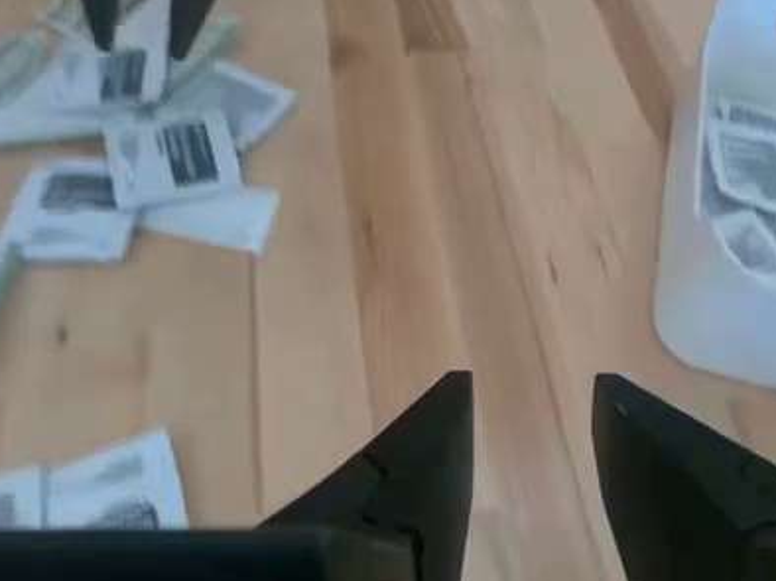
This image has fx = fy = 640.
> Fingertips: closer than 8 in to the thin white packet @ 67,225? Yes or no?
no
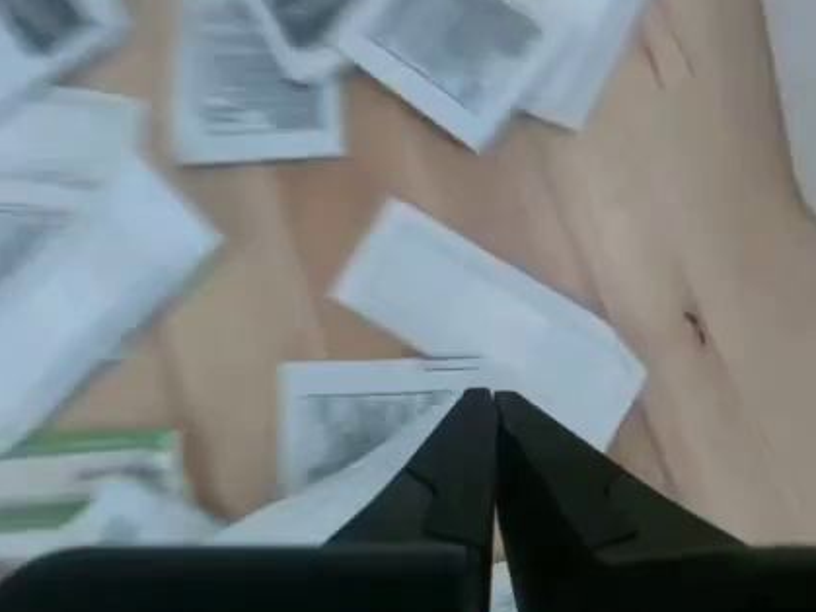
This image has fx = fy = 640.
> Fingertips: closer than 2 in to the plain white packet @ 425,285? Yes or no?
no
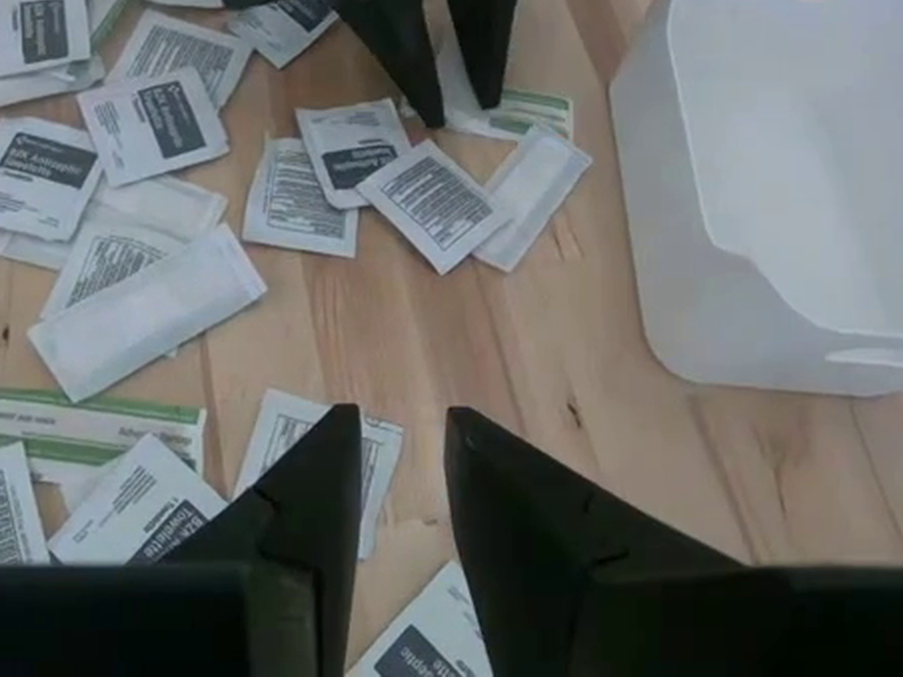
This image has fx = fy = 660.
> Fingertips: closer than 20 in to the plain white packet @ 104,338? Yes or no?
yes
